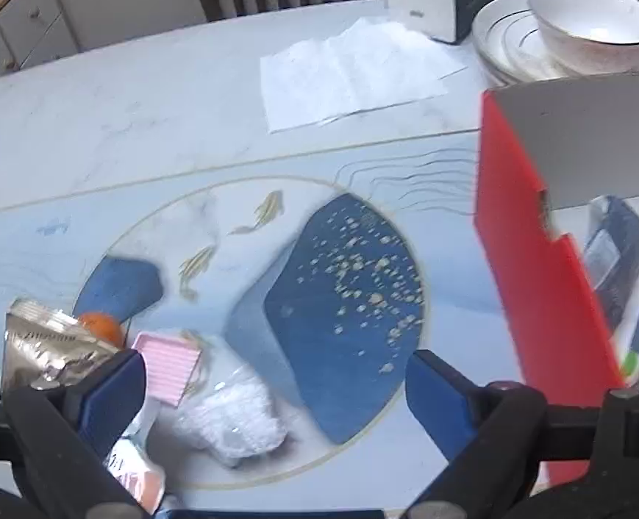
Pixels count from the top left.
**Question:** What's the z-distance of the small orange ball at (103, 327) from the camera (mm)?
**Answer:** 329mm

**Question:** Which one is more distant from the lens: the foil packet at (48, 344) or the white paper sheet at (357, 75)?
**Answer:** the white paper sheet

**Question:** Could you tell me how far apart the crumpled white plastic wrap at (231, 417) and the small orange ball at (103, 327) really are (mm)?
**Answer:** 111mm

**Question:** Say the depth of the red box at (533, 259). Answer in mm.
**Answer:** 260mm

